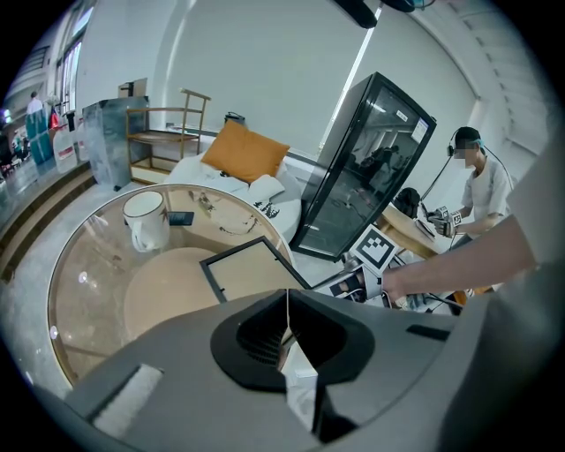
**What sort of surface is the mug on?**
A round, see-through tabletop

**Please determine how far apart the point near x=182, y=217 and point x=361, y=126 are. Report lengths in inches.**
26.8

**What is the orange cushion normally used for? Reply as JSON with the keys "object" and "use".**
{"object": "orange cushion", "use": "resting or leaning on for comfort"}

**Measure how much further back the orange cushion near x=248, y=151 is relative to point x=390, y=137. Report lengths in inches.**
16.6

**So how far away from us is the point near x=182, y=217 in this picture in inches?**
10.6

**Estimate the camera's range to point x=361, y=126. Report lengths in inches.**
16.5

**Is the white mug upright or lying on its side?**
Upright

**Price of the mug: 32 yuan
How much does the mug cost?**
The mug costs 32 yuan.

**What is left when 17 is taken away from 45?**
28

